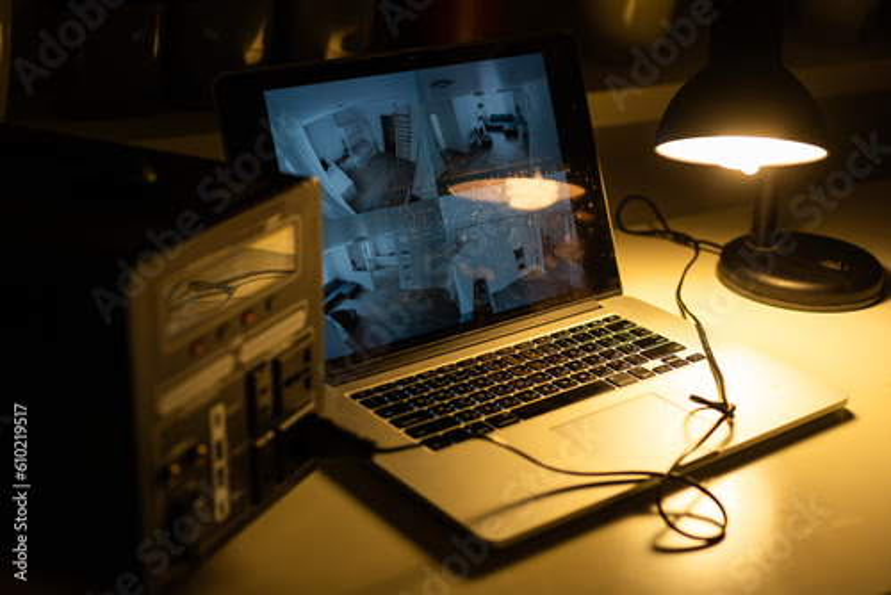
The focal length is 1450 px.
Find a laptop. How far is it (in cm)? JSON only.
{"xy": [489, 285], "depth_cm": 119.7}
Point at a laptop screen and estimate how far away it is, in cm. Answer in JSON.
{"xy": [442, 198], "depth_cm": 118.0}
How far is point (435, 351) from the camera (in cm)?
115.7
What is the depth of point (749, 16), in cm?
122.3
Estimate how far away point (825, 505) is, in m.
1.006
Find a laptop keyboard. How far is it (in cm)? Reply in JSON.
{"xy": [524, 380], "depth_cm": 111.8}
